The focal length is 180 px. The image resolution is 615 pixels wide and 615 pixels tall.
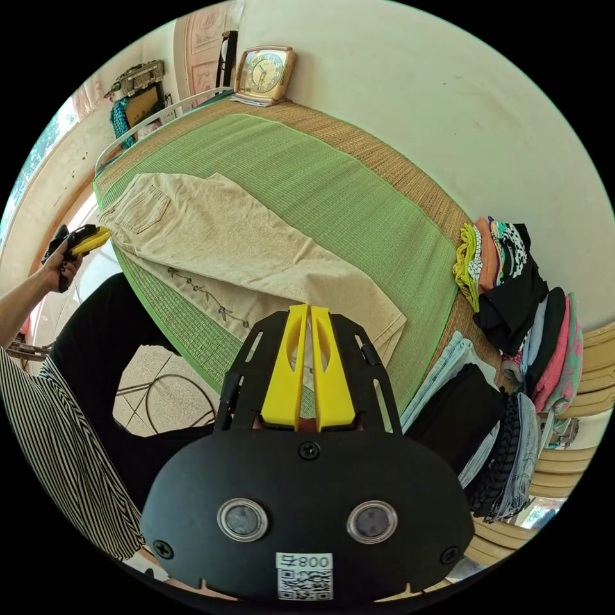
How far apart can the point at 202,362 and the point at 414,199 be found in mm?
573

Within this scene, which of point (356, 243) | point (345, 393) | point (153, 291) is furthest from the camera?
point (356, 243)

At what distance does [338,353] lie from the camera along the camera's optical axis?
0.083 metres

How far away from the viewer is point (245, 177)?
0.300 m

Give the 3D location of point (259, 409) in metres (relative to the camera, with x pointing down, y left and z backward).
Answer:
(0.036, 0.018, -0.061)

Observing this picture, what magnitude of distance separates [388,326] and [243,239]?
27.3 centimetres

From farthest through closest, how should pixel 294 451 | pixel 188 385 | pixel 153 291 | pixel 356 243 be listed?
pixel 188 385
pixel 356 243
pixel 153 291
pixel 294 451

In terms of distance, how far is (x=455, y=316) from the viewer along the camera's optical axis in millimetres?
319

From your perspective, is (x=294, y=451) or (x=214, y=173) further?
(x=214, y=173)

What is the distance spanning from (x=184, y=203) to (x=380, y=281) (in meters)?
0.396

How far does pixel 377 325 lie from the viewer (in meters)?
0.272

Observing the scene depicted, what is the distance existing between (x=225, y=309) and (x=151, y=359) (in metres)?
0.715

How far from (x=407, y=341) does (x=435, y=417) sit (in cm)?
13.7

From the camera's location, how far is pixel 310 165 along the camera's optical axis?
0.331m

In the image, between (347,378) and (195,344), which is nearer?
(347,378)

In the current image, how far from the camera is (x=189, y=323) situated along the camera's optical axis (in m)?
0.230

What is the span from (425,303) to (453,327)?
3.82 inches

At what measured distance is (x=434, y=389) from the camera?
0.253 m

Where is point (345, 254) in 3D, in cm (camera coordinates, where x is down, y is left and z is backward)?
(-10.1, -6.3, -29.4)

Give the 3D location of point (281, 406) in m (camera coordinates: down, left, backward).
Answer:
(0.034, 0.010, -0.062)

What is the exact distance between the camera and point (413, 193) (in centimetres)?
37.1

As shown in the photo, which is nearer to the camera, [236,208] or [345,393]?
[345,393]

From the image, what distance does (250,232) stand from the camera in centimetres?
27.1
